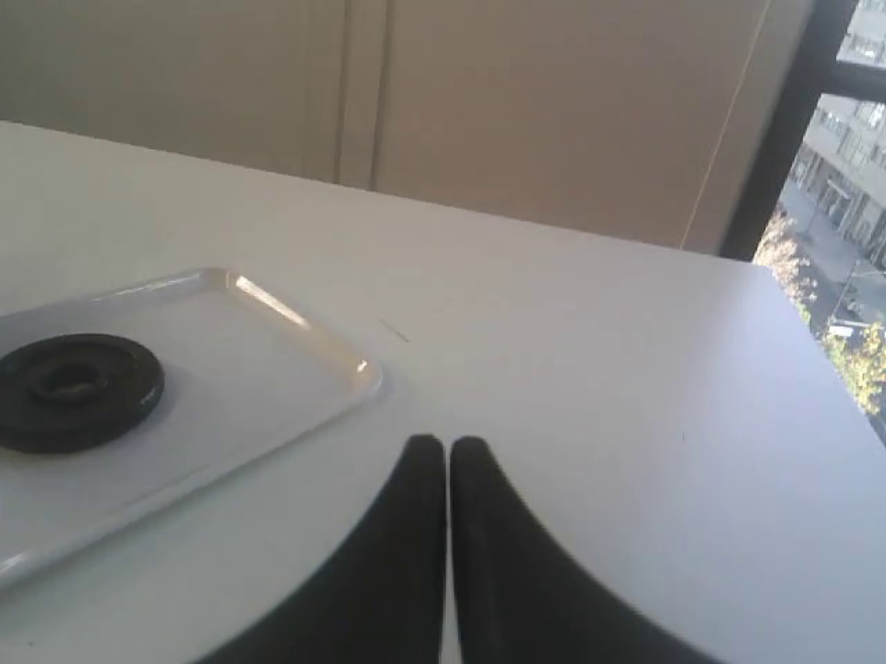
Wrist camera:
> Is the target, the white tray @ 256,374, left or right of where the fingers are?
Left, as far as I can tell.
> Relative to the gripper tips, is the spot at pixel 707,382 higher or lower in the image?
In the image, the spot at pixel 707,382 appears higher than the gripper tips.
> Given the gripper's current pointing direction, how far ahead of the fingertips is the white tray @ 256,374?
I'd say 28.4 centimetres.
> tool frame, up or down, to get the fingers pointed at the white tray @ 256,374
Move down.
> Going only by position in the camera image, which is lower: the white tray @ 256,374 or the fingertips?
In the camera image, the fingertips appear lower than the white tray @ 256,374.
